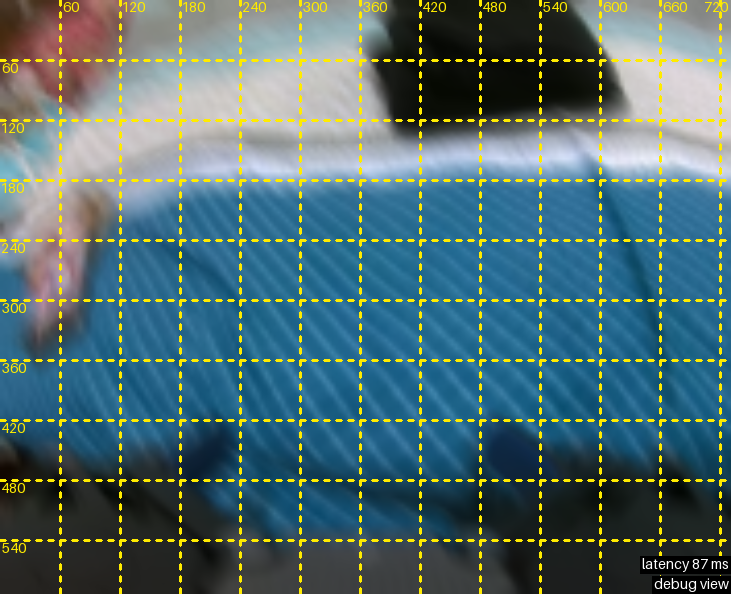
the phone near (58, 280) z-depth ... 27.4 cm
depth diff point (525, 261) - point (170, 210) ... -8.0 cm
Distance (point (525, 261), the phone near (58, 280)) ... 36.0 cm
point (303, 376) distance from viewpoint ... 18.8 cm
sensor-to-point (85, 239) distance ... 29.5 cm
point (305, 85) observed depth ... 39.3 cm
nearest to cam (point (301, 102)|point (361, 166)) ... point (361, 166)
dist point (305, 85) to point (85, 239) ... 27.4 cm
